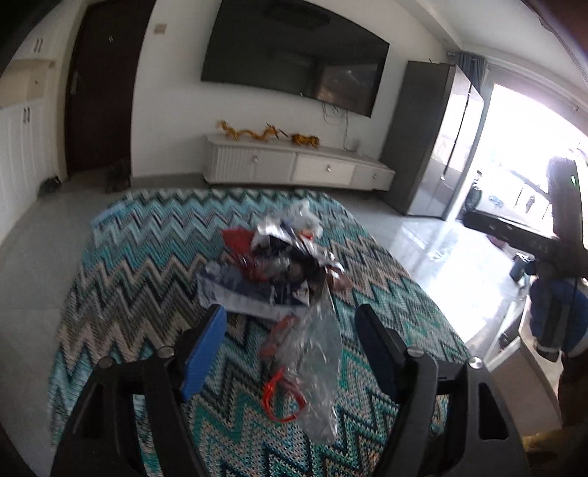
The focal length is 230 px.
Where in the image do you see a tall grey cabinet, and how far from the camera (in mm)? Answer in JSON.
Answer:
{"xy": [430, 139], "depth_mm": 1680}

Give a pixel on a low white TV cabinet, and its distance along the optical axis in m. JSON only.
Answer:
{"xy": [298, 169], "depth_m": 1.672}

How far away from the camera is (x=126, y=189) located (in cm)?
135.6

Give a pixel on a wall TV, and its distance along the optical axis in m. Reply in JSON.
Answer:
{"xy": [294, 55], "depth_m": 1.255}

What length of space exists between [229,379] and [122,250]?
268 millimetres

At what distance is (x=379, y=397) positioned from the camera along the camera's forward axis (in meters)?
0.21

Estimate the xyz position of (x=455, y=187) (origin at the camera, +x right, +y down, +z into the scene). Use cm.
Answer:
(211.5, -76.5, 225.7)

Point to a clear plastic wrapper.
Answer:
(316, 352)

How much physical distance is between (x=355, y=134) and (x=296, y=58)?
0.99 meters

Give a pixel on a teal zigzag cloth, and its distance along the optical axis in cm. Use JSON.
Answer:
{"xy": [147, 257], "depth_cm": 30.1}

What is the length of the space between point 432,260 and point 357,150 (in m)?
1.32

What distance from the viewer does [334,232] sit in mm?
495

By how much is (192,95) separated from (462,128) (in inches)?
102.84

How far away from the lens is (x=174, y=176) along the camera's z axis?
5.057ft

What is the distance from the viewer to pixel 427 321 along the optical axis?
1.063 feet

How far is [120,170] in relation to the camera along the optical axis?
4.569ft

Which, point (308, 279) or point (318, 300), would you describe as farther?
point (308, 279)

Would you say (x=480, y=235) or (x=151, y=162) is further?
(x=480, y=235)

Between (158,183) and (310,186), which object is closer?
(158,183)

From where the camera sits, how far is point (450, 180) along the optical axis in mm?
2105

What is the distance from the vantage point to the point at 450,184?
214.0 centimetres

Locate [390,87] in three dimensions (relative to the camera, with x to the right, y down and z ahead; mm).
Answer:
(1045, -1684, 1758)
